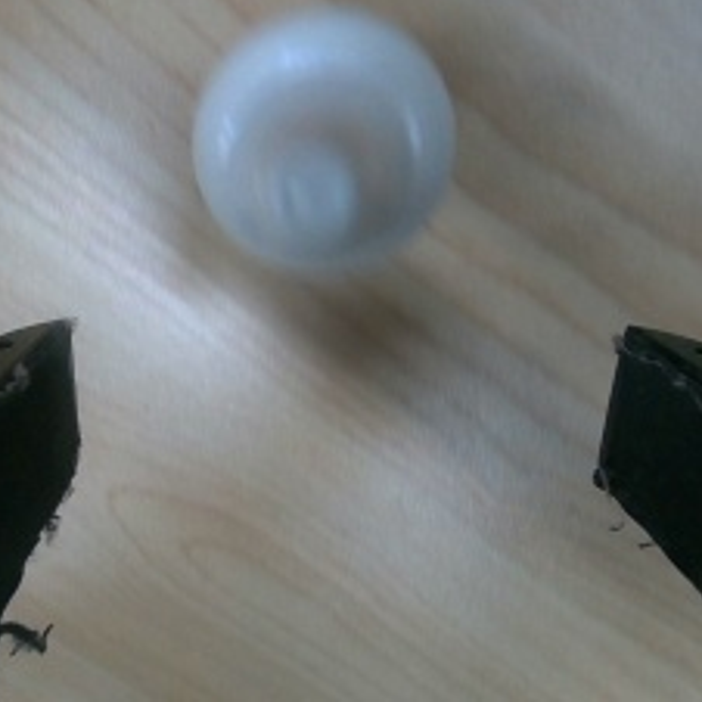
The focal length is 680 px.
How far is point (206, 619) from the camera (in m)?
0.166
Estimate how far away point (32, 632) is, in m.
0.171
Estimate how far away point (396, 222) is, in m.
0.129
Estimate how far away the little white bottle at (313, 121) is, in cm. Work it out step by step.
Physical size: about 4.7 cm
Endpoints: (265, 24), (380, 255)
Size in pixels = sqrt((380 - 265)^2 + (255 - 24)^2) = 258 px
Depth = focal length * physical size / size in pixels = 680 * 4.7 / 258 = 12.4 cm
